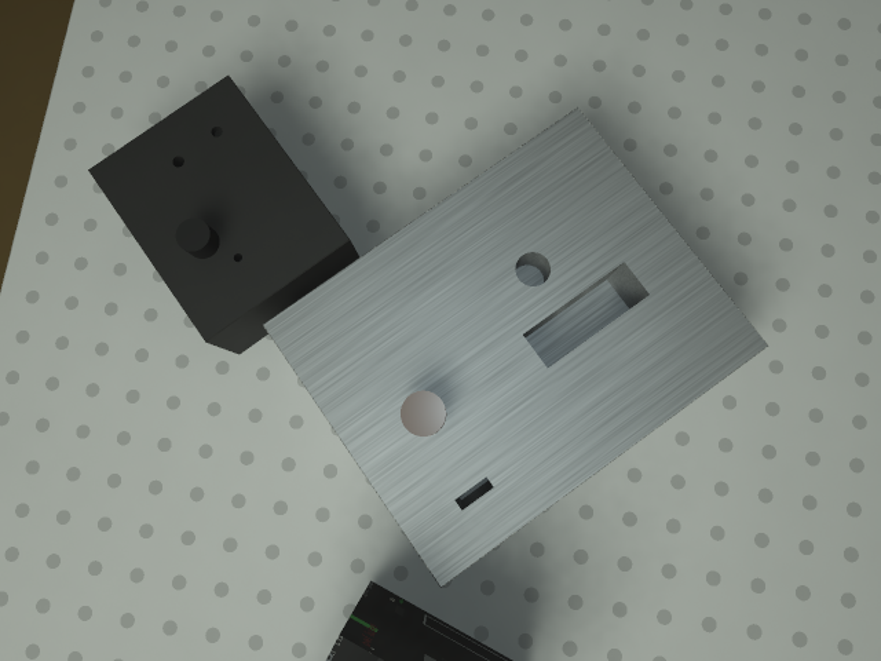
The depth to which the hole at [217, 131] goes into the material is 0.004 m.
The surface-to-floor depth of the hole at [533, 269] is 0.024 m.
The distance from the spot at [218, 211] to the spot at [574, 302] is 0.174 m.
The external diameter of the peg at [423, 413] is 0.019 m.
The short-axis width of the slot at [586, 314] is 0.018 m.
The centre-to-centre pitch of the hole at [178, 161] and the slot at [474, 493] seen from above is 0.202 m.
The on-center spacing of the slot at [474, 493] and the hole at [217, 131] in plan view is 0.203 m.
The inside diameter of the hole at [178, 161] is 0.005 m.
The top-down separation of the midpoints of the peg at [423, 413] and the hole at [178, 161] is 0.163 m.
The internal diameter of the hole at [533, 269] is 0.016 m.
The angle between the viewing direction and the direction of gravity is 9 degrees.
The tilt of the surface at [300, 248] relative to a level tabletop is 0 degrees.
